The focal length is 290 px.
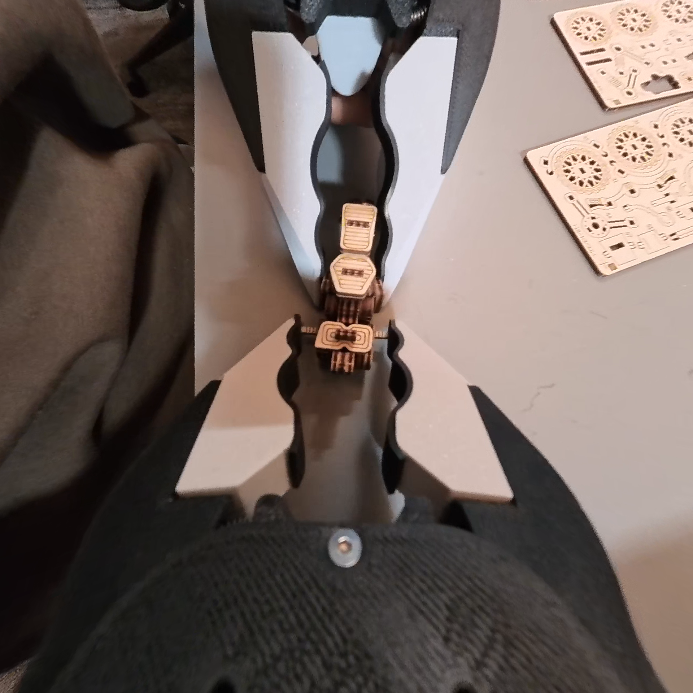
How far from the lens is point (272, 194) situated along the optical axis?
0.121 metres

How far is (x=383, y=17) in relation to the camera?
0.102 m

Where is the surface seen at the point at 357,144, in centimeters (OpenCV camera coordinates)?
(0.7, -12.9, 18.5)

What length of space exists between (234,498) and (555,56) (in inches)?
12.83

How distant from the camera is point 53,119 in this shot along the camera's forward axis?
0.131 metres

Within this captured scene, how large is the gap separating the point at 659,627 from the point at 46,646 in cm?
21.2

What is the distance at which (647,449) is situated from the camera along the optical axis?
0.144 meters

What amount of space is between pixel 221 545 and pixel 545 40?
0.341 metres

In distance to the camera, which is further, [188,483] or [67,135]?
[67,135]

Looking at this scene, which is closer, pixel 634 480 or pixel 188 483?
pixel 188 483

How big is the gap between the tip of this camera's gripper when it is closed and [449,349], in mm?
57

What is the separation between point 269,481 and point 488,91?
26.7 cm

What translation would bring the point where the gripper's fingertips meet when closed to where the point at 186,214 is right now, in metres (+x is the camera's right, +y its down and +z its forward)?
(-0.106, -0.073, 0.040)

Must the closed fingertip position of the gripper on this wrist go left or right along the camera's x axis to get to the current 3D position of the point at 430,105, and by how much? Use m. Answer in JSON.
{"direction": "right", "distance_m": 0.031}

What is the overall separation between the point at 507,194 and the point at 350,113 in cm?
10.5

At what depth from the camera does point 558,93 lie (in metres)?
0.198

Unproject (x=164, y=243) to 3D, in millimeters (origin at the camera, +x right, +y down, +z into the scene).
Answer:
(-111, -63, 178)

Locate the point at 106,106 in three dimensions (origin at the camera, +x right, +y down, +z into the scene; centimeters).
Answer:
(-13.5, -13.6, 16.4)

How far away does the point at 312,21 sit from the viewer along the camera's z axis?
3.79 inches

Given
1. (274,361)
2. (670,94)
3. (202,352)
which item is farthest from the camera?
(670,94)

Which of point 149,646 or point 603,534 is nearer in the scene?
point 149,646

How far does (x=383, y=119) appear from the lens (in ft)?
0.358

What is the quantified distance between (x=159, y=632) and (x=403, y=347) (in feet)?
0.303

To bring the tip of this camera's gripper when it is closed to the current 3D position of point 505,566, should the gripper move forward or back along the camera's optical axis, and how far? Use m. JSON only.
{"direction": "back", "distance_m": 0.105}

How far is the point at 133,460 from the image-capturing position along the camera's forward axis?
6.40 inches

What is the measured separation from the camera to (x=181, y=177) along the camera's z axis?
0.197 m

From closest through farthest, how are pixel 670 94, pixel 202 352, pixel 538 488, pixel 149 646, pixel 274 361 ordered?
pixel 149 646 → pixel 538 488 → pixel 274 361 → pixel 202 352 → pixel 670 94
